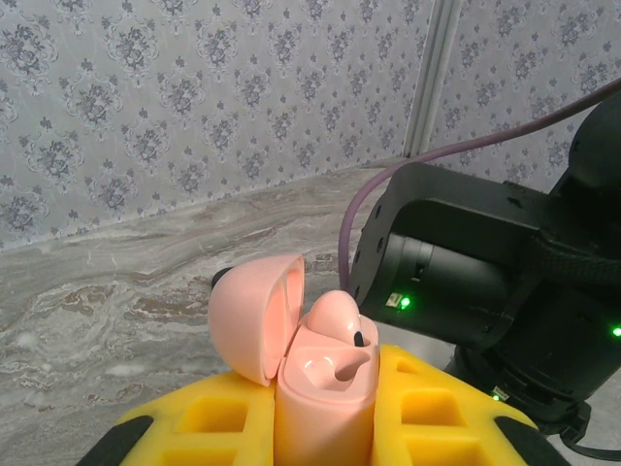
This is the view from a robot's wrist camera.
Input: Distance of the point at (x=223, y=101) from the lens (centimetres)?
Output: 57.9
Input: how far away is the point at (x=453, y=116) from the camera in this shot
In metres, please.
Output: 0.846
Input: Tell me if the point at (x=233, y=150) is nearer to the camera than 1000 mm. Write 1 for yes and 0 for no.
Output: 1
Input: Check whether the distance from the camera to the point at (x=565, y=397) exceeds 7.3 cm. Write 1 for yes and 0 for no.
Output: 1
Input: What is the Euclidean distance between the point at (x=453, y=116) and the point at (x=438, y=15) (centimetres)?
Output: 20.8
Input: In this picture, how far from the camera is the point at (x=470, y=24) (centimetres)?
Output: 75.8
